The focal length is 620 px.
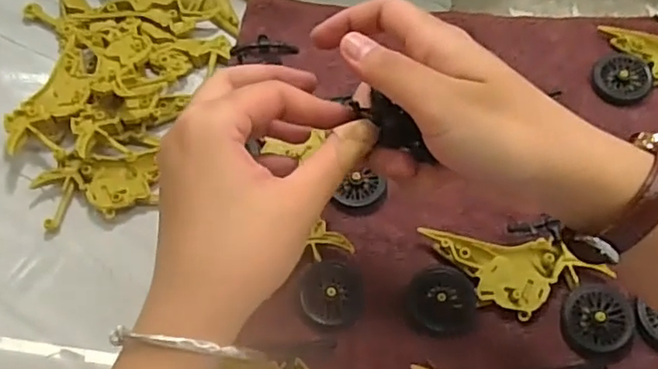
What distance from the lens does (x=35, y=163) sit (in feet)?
1.372

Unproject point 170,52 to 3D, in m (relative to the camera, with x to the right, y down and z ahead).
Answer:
(-0.114, -0.095, 0.445)

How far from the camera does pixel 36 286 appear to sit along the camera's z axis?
1.236 ft

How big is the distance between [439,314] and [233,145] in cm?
16.9

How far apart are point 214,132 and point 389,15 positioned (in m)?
0.097

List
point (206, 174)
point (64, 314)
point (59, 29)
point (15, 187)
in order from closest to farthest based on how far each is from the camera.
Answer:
1. point (206, 174)
2. point (64, 314)
3. point (15, 187)
4. point (59, 29)

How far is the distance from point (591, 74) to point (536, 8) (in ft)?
0.242

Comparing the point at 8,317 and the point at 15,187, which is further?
the point at 15,187

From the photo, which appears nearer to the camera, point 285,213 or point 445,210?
point 285,213

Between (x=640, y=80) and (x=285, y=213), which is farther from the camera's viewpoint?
(x=640, y=80)

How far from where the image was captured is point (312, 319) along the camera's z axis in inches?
13.46

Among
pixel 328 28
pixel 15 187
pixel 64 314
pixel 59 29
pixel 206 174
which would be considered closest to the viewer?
pixel 206 174

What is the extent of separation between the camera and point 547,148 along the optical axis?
232mm

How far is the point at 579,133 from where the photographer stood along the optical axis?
0.777 ft

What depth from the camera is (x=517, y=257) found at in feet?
1.174

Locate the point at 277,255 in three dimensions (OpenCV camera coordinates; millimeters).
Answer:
(-20, 27, 237)

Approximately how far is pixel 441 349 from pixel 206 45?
0.870 ft

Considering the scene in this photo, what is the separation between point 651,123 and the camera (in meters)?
0.403

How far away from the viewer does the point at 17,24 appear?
0.480 metres

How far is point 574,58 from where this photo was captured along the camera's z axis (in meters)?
0.429

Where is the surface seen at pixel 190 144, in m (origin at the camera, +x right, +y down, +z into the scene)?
(-0.052, -0.015, 0.234)

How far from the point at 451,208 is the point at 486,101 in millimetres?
151

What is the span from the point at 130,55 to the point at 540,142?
0.296 meters
